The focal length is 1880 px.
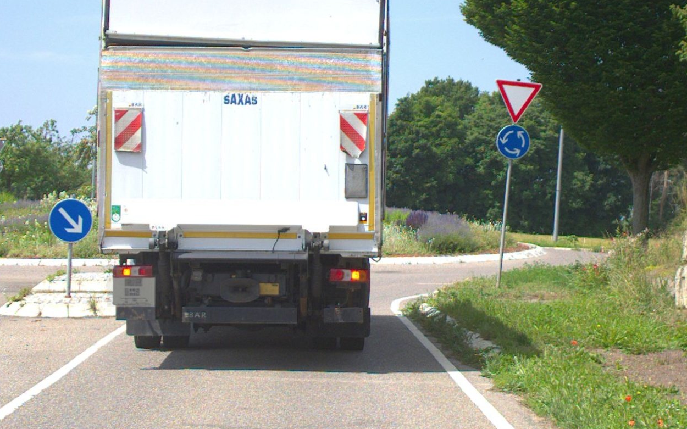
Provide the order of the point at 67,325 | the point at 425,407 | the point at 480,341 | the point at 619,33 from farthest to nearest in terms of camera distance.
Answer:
the point at 619,33 → the point at 67,325 → the point at 480,341 → the point at 425,407

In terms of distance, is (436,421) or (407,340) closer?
(436,421)

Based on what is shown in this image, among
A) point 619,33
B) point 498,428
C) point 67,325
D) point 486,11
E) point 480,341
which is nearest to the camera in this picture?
point 498,428

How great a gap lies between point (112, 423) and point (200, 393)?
2072 mm

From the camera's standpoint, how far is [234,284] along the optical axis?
55.2ft

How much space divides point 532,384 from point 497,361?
2454 mm

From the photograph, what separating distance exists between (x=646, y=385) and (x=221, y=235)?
4.03 meters

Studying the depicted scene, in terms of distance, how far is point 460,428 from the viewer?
42.3 ft

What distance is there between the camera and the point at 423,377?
16766mm

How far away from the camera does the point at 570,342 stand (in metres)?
19.0

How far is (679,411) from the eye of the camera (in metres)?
13.2

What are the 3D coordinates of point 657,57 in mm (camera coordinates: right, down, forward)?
(5436, -2690, 32745)

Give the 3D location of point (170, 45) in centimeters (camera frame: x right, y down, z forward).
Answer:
(-158, -154, 1718)

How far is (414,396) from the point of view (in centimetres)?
1499

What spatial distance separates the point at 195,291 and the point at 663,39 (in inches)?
637

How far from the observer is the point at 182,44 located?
55.6 feet

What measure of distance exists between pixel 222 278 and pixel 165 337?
2.23 meters

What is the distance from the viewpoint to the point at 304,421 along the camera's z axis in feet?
42.9

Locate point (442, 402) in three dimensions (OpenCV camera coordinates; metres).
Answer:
(0.76, 1.44, 14.50)

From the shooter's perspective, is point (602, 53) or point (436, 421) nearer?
point (436, 421)

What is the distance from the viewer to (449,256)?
4531 centimetres

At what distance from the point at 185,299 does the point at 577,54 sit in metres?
17.4

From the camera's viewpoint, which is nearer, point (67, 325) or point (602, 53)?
point (67, 325)
